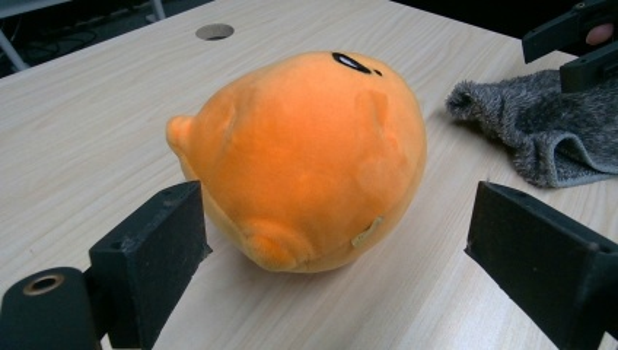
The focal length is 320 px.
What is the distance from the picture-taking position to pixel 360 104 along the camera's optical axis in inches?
5.83

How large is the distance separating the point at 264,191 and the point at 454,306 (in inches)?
5.37

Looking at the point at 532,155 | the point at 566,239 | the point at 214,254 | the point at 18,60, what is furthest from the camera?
the point at 18,60

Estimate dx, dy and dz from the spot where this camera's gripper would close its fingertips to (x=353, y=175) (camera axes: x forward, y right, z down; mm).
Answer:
(27, 10, -7)

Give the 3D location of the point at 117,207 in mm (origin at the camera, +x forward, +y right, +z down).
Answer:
(230, -140, 24)

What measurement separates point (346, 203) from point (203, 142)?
0.249 feet

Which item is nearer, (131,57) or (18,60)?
(131,57)

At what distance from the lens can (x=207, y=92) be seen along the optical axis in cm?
32.6

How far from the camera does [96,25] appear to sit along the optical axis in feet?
6.478

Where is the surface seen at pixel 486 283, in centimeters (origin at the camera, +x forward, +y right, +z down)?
(19.6, 11.0, 6.7)

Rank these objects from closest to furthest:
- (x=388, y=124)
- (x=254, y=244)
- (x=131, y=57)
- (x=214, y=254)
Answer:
(x=254, y=244) < (x=388, y=124) < (x=214, y=254) < (x=131, y=57)

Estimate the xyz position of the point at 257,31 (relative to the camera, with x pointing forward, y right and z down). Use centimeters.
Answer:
(42.0, -6.9, -19.2)

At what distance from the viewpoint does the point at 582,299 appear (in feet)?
0.209

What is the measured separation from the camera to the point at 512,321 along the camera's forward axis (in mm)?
181

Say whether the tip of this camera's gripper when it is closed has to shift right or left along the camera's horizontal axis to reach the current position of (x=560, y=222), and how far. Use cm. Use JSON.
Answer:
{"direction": "right", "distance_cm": 4.6}

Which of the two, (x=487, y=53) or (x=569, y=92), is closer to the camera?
(x=569, y=92)

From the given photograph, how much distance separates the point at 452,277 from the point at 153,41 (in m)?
0.424

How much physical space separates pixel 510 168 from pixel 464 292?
12.7 centimetres

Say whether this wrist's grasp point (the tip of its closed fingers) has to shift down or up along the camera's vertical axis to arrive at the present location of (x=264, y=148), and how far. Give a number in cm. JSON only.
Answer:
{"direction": "up", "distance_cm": 1.9}

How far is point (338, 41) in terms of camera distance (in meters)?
0.401

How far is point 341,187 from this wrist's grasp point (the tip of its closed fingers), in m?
0.025

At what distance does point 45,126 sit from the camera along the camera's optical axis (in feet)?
0.951

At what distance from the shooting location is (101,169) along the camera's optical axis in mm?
254

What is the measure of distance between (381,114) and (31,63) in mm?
2234

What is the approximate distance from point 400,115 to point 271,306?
13.0 cm

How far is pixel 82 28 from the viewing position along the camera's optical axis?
6.378ft

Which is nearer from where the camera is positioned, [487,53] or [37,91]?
[37,91]
